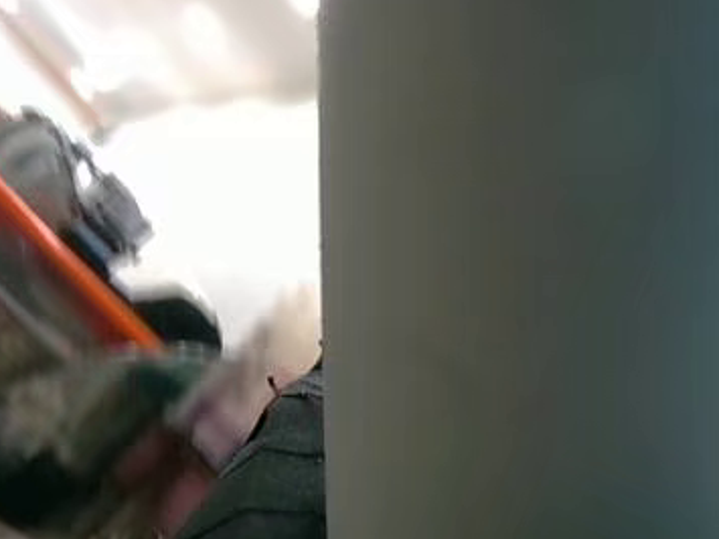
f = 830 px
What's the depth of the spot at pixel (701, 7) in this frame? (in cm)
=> I'd say 6.1 centimeters.
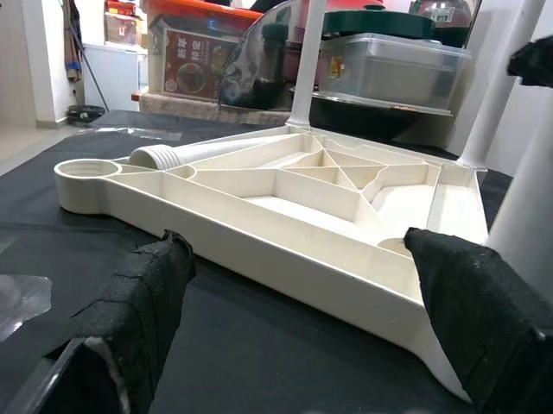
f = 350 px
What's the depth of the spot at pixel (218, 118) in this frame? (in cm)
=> I'd say 111.5 centimeters.
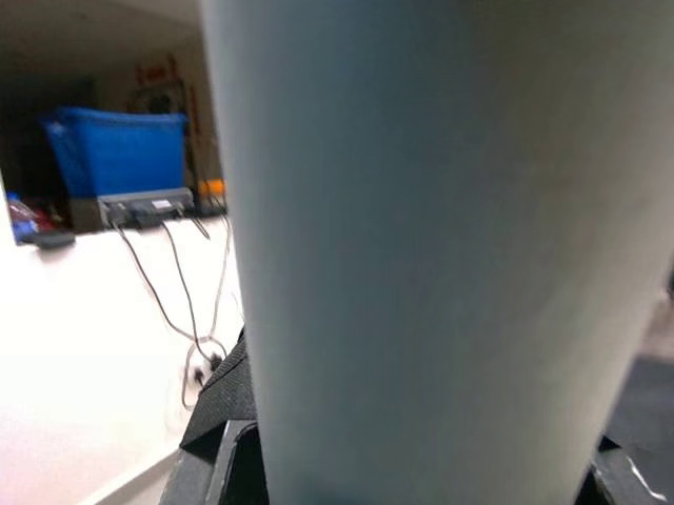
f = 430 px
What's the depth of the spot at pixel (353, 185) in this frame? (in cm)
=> I'd say 4.2 centimeters.
